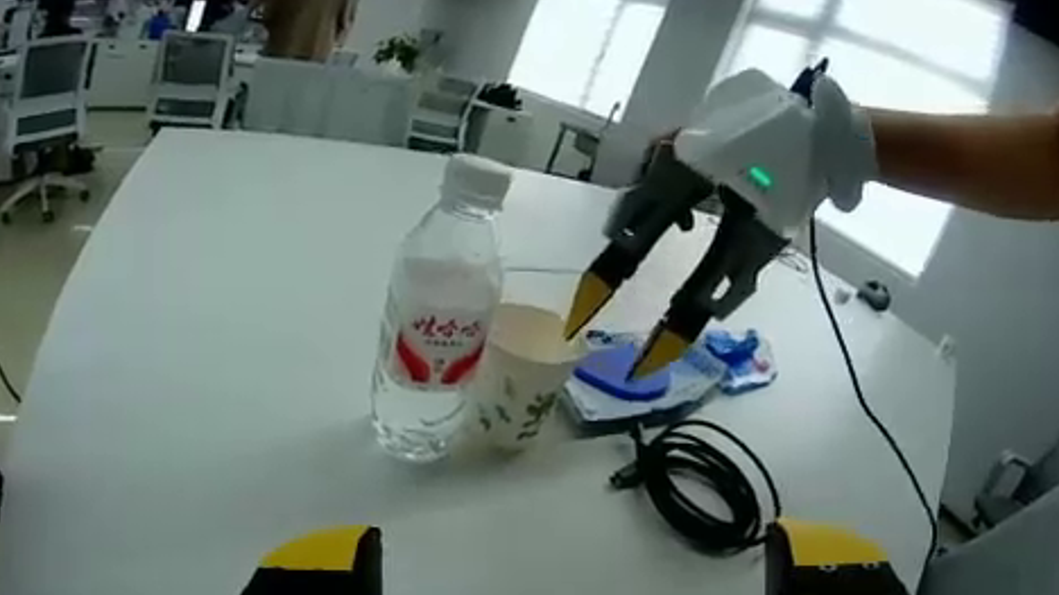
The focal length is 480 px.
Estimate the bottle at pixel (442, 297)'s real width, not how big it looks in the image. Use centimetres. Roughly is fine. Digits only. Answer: 5
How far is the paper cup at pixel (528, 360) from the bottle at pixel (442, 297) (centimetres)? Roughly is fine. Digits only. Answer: 7
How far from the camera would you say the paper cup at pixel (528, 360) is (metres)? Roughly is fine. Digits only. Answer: 0.27
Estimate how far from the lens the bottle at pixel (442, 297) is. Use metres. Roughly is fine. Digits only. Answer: 0.22
